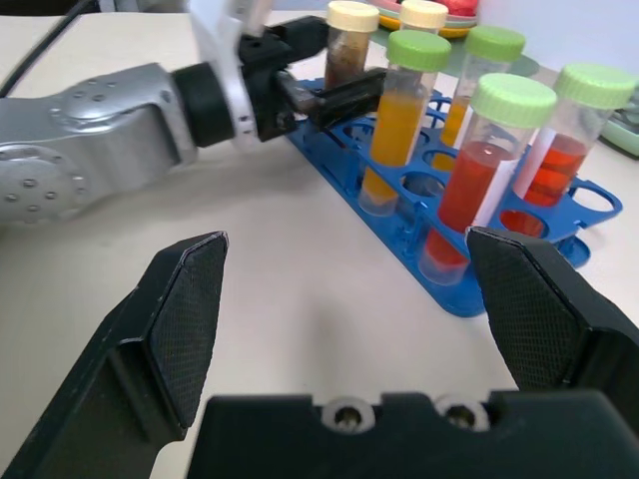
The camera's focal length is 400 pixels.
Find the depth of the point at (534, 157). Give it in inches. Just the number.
8.6
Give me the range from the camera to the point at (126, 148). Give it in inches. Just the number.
7.9
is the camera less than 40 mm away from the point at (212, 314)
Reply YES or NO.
NO
